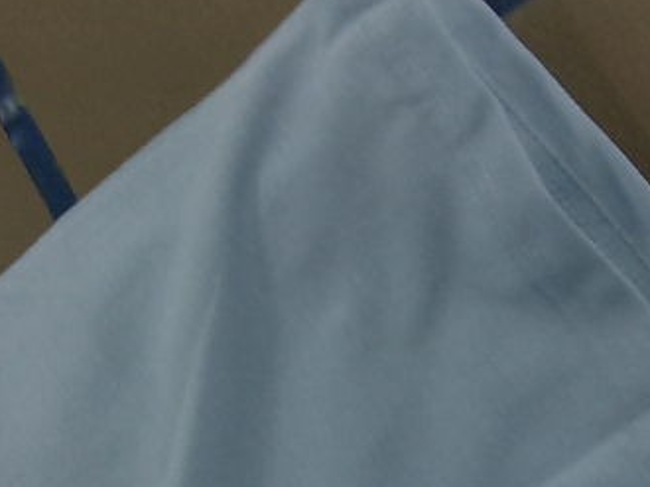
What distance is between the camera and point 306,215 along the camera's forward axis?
246mm

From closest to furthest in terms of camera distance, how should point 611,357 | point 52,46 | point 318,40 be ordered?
1. point 611,357
2. point 318,40
3. point 52,46

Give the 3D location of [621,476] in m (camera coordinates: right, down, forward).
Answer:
(0.070, 0.055, 0.218)

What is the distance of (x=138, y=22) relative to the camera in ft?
0.878

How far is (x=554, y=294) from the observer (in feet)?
0.740

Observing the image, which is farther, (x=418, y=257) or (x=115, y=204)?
(x=115, y=204)

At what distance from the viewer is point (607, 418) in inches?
8.67

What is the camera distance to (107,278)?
26.4cm

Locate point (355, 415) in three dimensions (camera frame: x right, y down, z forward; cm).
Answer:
(0.8, 4.5, 23.8)

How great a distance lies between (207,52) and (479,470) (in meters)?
0.137

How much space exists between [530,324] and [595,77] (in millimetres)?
64

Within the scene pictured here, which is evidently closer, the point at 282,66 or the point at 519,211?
the point at 519,211

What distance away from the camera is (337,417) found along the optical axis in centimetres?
24.0

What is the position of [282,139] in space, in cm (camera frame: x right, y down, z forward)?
(-1.2, -2.9, 25.0)

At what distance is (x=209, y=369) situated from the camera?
251mm

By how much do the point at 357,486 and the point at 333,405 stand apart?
0.070ft

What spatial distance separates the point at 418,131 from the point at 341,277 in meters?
0.043

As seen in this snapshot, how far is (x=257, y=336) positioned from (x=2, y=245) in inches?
3.47

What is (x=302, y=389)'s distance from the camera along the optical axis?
24.3cm

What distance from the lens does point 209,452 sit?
0.817ft

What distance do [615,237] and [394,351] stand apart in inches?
2.43

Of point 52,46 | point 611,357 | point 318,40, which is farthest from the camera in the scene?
point 52,46
